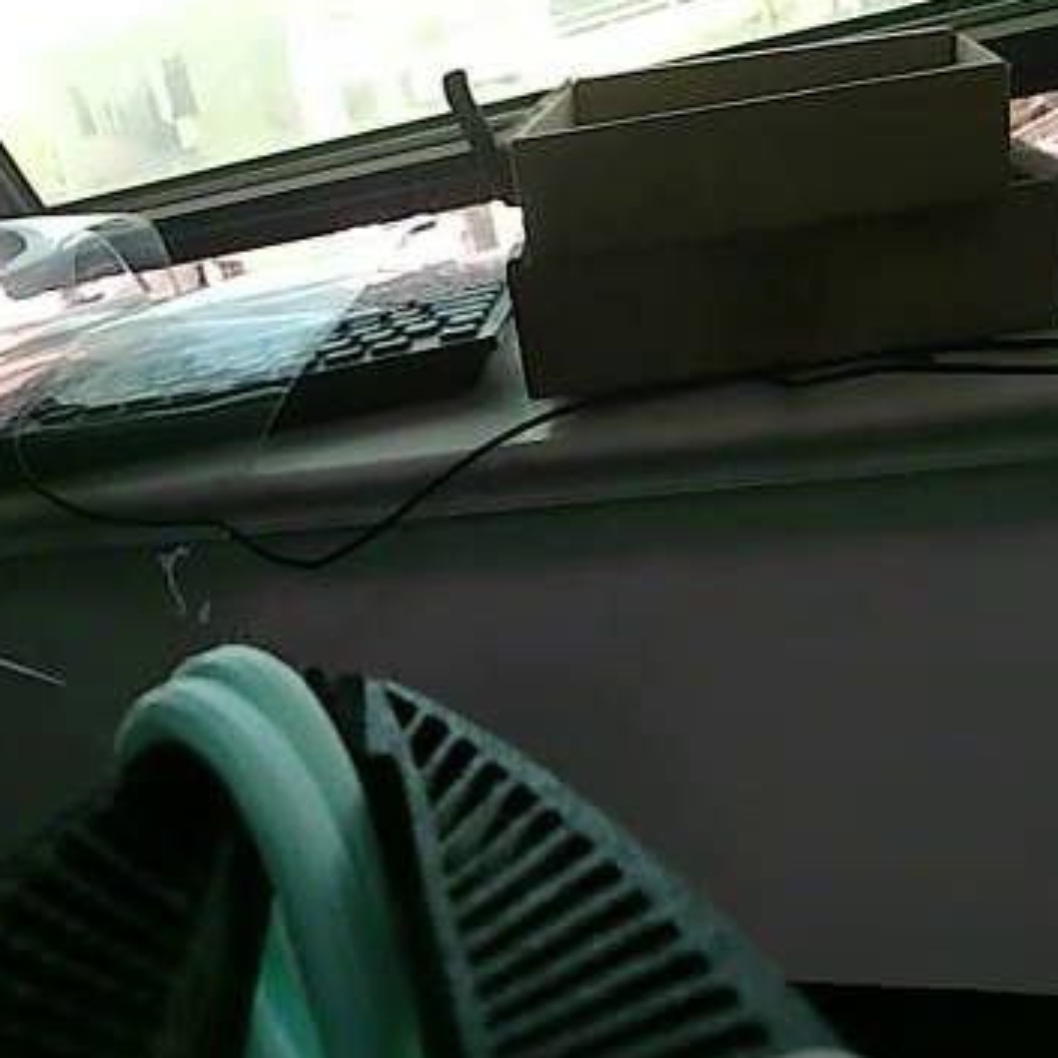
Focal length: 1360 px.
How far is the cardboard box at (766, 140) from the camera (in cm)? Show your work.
Physical size ≈ 14.6 cm
Opposite edges: (512, 177), (1008, 106)
Size in the image = √((1008 − 512)² + (177 − 106)²) = 501 px
Distance from the camera = focal length × physical size ÷ size in the image = 1360 × 14.6 ÷ 501 = 39.6 cm
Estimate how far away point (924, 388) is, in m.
0.41
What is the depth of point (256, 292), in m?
0.62
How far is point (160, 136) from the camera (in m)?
0.91
